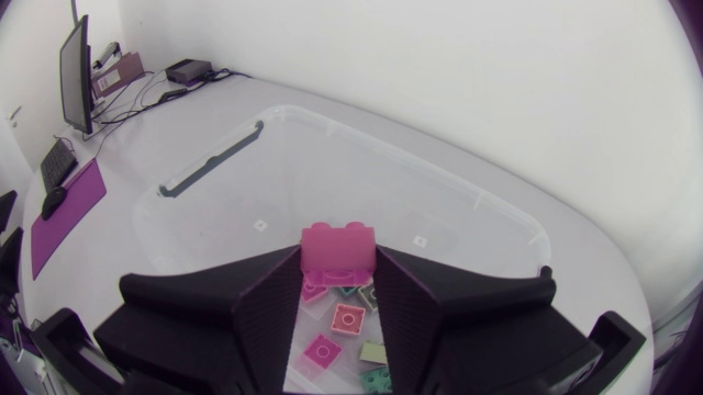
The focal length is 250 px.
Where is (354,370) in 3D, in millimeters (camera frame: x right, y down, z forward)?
(14, 204, 220)

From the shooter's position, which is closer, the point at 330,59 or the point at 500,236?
the point at 500,236

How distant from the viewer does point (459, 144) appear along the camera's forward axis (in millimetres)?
502

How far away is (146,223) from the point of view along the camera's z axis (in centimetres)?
14.6

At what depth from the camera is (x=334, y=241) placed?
0.100m

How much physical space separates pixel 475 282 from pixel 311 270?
66 millimetres

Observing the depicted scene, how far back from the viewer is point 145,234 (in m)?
0.138

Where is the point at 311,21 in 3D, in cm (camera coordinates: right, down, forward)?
(-7.2, -39.2, 50.3)

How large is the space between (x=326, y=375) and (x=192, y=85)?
0.927m

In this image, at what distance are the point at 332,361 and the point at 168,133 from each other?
626mm

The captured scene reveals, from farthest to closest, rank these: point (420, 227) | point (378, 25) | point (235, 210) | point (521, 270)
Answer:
point (378, 25), point (235, 210), point (420, 227), point (521, 270)

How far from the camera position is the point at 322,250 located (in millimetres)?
100

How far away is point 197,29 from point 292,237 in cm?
95.9

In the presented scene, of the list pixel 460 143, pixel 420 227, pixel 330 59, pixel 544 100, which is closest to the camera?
pixel 420 227

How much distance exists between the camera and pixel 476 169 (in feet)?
1.481

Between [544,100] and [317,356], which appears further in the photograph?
[544,100]

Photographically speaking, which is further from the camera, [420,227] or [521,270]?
[420,227]

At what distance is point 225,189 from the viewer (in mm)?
231

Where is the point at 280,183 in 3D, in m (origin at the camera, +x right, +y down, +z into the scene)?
(-0.071, -0.001, 0.285)

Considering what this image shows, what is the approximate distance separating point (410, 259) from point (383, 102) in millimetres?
527

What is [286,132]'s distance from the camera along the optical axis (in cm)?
25.1

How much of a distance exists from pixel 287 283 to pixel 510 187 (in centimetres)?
49.6

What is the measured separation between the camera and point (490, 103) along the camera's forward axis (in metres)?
0.405
